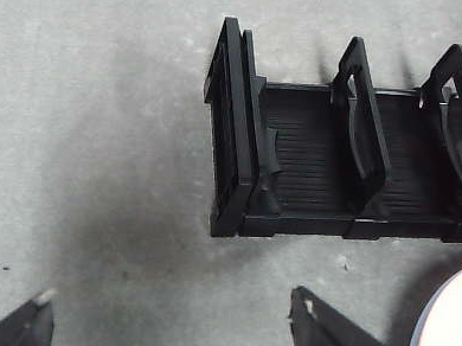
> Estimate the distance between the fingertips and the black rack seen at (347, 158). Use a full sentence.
Measured at the fingertips, my distance to the black rack seen at (347, 158) is 11.1 in.
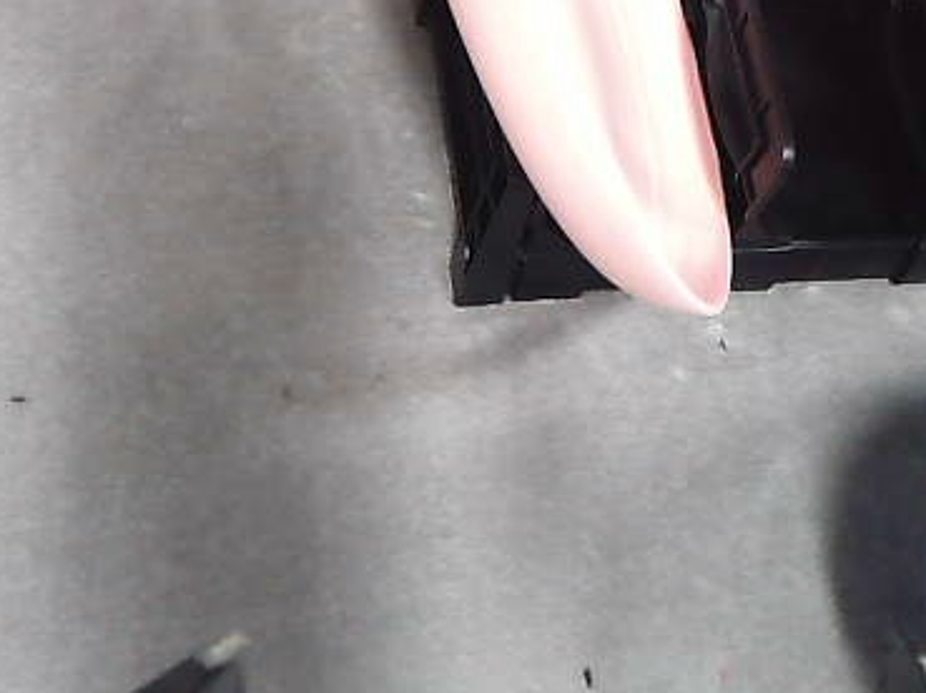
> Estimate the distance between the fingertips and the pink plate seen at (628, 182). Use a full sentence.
Measured at the fingertips, my distance to the pink plate seen at (628, 182) is 6.4 in.
